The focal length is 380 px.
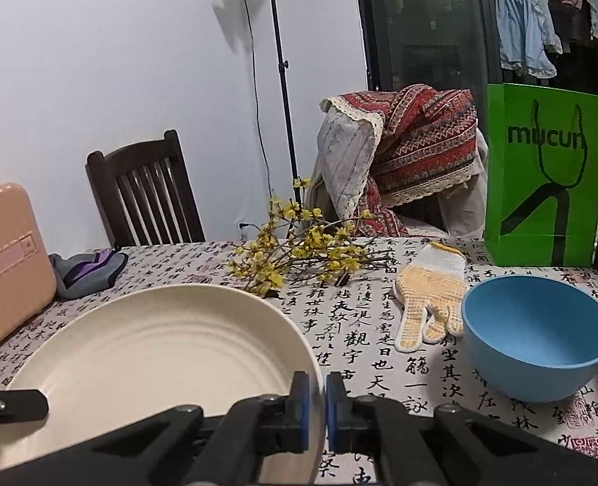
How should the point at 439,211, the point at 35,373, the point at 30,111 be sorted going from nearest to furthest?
the point at 35,373 → the point at 30,111 → the point at 439,211

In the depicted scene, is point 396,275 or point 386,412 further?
point 396,275

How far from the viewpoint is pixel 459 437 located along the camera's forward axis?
0.221 feet

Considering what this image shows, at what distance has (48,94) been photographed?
2.492ft

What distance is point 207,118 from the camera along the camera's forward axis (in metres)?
1.543

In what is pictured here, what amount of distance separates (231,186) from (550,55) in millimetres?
2367

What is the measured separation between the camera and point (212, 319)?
8.18 inches

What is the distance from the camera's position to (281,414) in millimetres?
97

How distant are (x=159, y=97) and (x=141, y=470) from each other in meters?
1.376

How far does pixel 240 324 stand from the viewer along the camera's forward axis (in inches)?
7.83

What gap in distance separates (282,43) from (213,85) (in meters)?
0.394

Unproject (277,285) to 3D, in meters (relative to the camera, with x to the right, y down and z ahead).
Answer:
(-0.029, 0.059, 0.524)

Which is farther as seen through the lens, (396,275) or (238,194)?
(238,194)

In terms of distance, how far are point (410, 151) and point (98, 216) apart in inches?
35.38

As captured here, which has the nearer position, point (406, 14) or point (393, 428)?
point (393, 428)

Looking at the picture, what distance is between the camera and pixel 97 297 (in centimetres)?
61.4

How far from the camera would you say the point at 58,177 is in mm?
814

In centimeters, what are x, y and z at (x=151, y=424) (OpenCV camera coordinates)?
(-3.5, 4.2, 7.7)

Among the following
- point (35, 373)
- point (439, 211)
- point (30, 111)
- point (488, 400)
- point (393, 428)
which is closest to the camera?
point (393, 428)

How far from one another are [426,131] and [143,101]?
90.0 cm

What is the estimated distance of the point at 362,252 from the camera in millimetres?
564

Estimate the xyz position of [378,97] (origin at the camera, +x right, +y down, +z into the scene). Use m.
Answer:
(0.252, -0.482, 1.164)

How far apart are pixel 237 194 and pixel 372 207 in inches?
37.17
